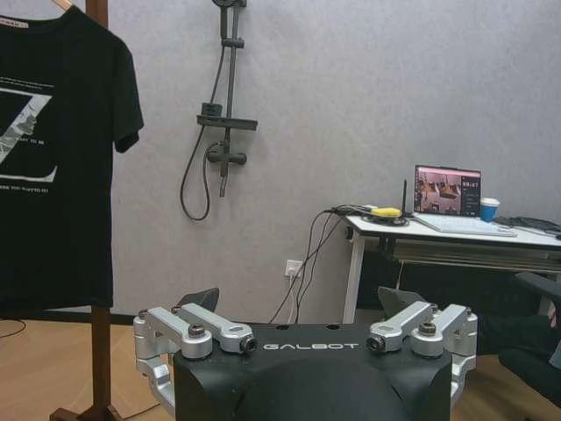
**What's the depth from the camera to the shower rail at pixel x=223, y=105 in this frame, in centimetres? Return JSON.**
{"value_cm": 168}

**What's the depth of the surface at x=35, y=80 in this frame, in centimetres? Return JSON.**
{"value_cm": 72}

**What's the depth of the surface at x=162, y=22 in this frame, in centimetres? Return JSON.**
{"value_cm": 160}

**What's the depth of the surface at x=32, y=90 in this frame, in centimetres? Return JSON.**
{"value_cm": 72}

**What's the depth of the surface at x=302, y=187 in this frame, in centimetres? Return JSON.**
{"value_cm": 177}

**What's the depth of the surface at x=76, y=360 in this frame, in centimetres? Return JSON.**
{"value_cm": 154}

